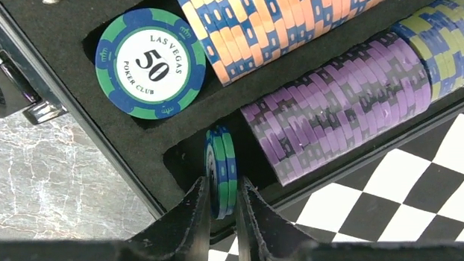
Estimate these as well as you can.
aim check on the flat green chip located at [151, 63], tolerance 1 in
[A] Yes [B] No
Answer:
B
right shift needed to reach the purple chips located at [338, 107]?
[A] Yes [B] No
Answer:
A
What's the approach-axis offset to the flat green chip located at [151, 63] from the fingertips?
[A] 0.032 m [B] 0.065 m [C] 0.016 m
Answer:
C
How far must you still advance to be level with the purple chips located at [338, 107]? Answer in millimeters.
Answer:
6 mm
